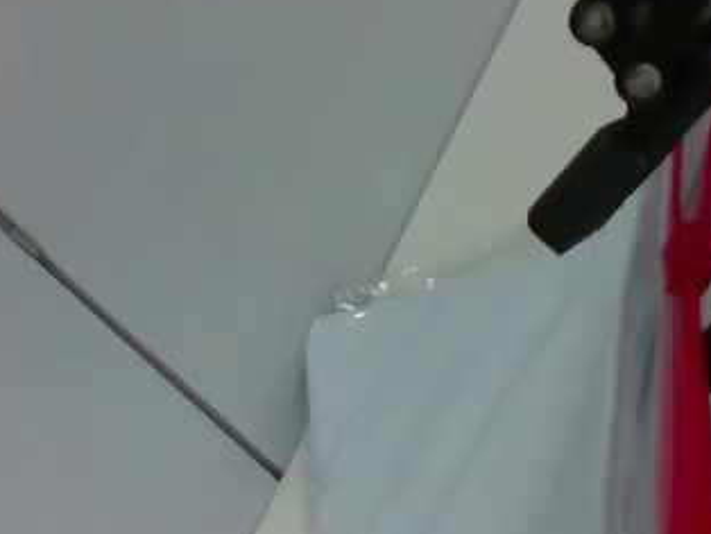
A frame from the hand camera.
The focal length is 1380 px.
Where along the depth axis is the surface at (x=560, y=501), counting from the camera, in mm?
approx. 384 mm
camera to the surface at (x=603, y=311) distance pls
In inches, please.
approx. 16.6 in
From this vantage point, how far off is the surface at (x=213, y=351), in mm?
approx. 436 mm
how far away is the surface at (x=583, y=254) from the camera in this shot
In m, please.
approx. 0.443 m
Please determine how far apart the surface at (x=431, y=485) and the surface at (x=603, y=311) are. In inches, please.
approx. 2.9 in
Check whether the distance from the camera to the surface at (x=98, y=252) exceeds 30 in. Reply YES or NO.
NO
